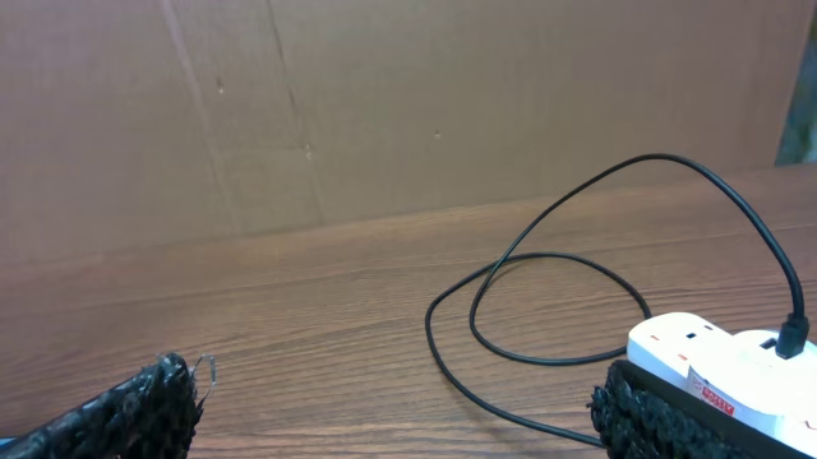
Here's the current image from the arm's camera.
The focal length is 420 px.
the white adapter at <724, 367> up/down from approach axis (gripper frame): down by 105 millimetres
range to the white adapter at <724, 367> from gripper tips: 244 millimetres
